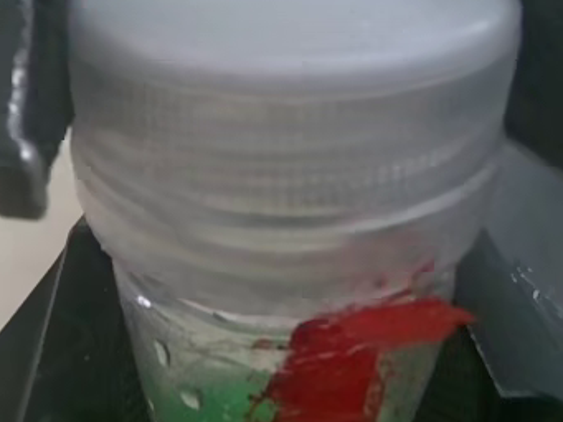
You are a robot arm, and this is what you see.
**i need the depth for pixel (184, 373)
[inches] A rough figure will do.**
It's 2 inches away.

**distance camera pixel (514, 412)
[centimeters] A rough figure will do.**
6 centimeters.

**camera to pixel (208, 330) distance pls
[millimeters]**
56 millimeters, roughly.

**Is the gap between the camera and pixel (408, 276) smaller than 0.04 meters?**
No.

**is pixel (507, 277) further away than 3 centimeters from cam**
Yes.

